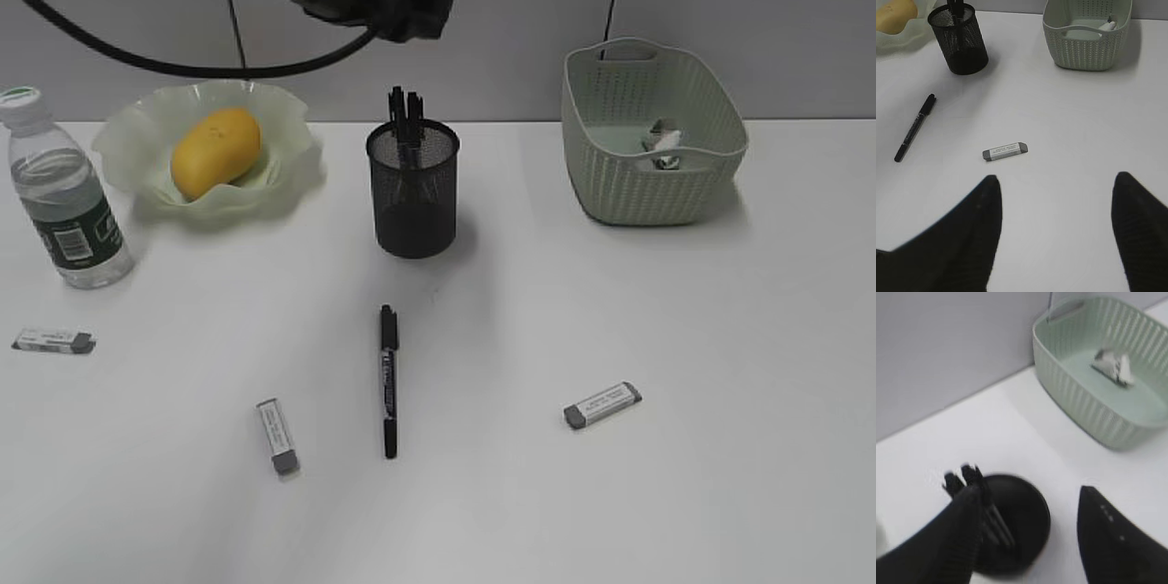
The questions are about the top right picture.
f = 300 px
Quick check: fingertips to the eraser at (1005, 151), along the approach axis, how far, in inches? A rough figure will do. 11 inches
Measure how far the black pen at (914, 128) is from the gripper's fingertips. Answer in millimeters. 428 millimeters
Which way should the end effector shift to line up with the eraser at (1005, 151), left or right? left
